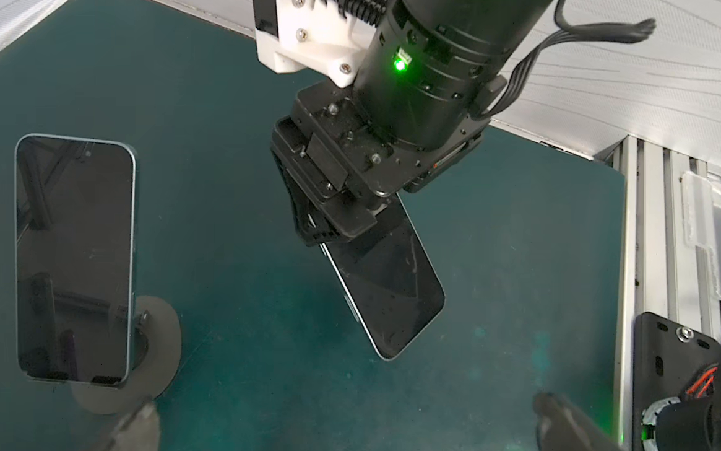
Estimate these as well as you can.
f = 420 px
Do you think the spot at pixel (10, 58) or the round-based phone stand at pixel (151, 342) is closer to the camera?
round-based phone stand at pixel (151, 342)

Do you think the spot at pixel (247, 414) or the spot at pixel (667, 259) is closer to the camera?
spot at pixel (247, 414)

Do you think the spot at pixel (91, 70) or the spot at pixel (206, 330) is closer to the camera?
spot at pixel (206, 330)

Do you think the spot at pixel (165, 308) or the spot at pixel (486, 197) is closer to the camera?
spot at pixel (165, 308)

